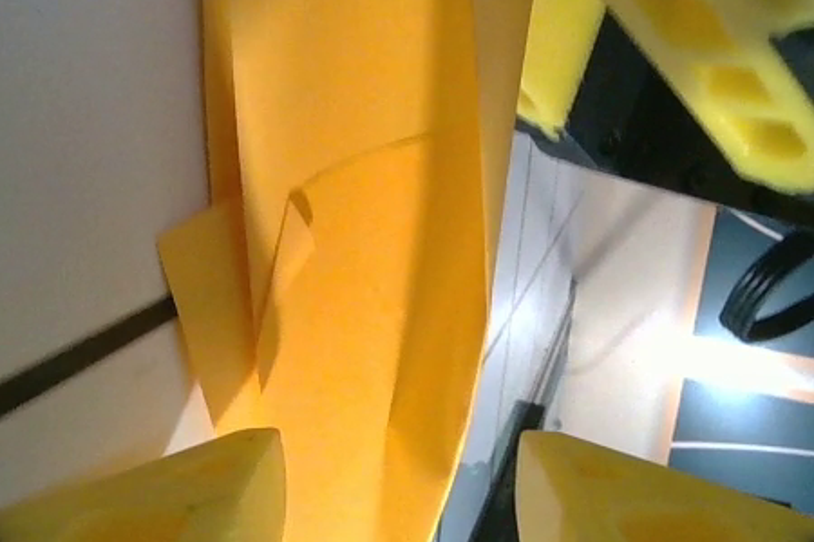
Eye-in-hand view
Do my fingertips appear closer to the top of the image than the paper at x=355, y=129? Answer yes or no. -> No.
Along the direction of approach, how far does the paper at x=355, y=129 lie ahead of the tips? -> Along the gripper's pointing direction, the paper at x=355, y=129 lies ahead of the fingertips by 0.8 inches.
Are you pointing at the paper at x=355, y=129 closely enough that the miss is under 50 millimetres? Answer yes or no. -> yes
